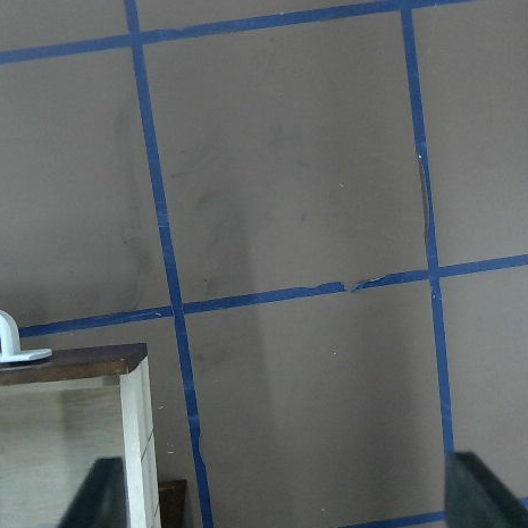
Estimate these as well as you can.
Figure out the distance from the fingertips to the white bar handle located at (10, 352). Report lengths in centimetres. Just the number. 23.1
